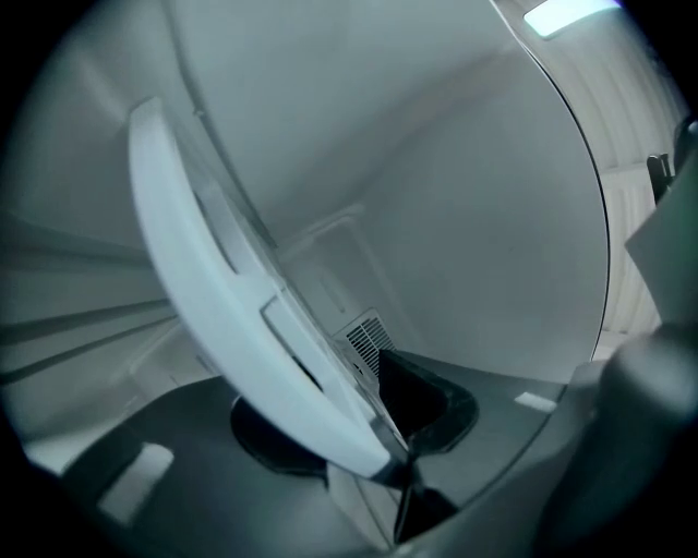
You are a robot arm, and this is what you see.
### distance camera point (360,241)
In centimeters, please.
20.7 centimeters

